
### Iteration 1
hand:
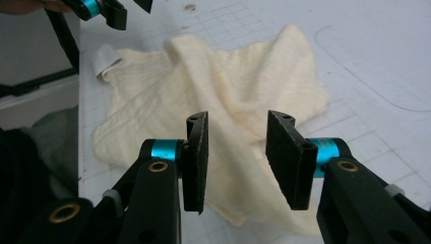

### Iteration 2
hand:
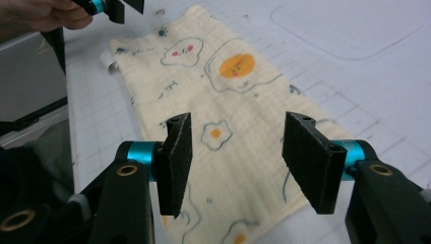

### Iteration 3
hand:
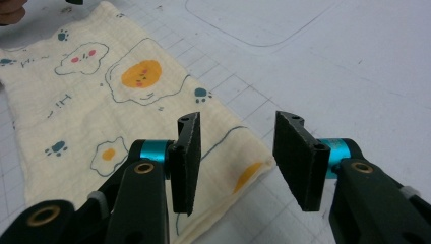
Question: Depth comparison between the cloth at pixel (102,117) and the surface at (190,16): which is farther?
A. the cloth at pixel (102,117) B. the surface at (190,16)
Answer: B. the surface at (190,16)

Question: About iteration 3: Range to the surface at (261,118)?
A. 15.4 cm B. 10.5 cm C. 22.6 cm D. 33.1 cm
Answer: A. 15.4 cm

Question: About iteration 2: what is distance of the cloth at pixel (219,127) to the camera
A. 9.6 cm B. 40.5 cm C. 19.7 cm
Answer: C. 19.7 cm

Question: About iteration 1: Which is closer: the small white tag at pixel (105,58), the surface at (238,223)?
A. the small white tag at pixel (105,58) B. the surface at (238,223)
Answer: B. the surface at (238,223)

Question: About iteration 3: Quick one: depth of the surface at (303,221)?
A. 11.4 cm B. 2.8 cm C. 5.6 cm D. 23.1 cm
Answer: A. 11.4 cm

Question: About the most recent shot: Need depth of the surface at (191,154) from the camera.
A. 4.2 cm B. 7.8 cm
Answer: B. 7.8 cm

